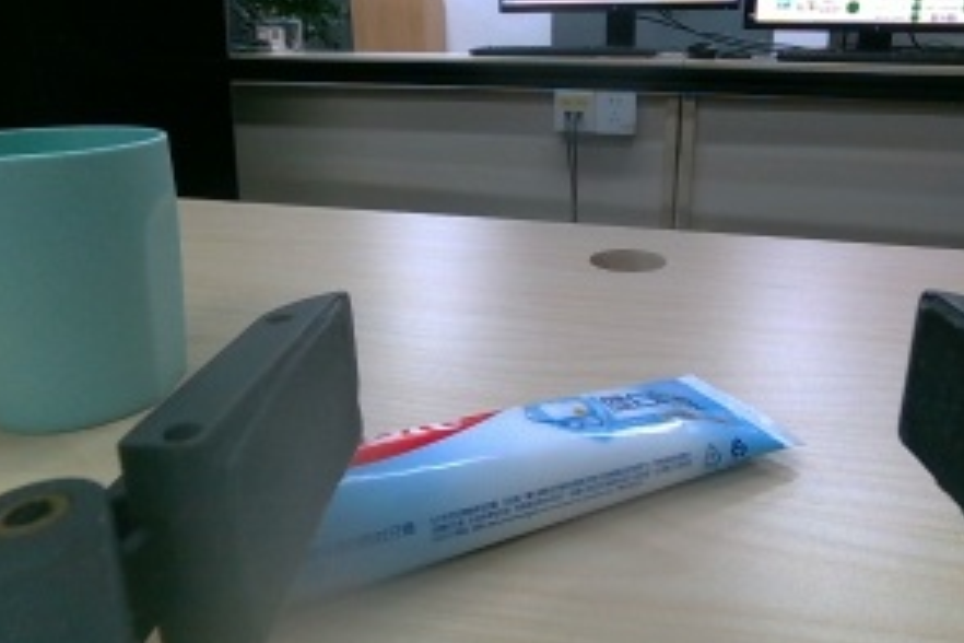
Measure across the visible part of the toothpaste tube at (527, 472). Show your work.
Actual size ≈ 3.5 cm
Edge pixels: (508, 412), (545, 527)
Size in the image = sqrt((545 - 508)^2 + (527 - 412)^2) = 121 px
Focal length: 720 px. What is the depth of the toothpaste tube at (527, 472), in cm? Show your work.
Distance from the camera = focal length * actual size / size in the image = 720 * 3.5 / 121 = 20.8 cm
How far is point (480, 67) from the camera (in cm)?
121.0
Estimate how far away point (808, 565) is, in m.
0.20
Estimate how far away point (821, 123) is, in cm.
141.4
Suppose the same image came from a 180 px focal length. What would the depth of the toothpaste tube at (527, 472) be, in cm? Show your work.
Distance from the camera = focal length * actual size / size in the image = 180 * 3.5 / 121 = 5.2 cm
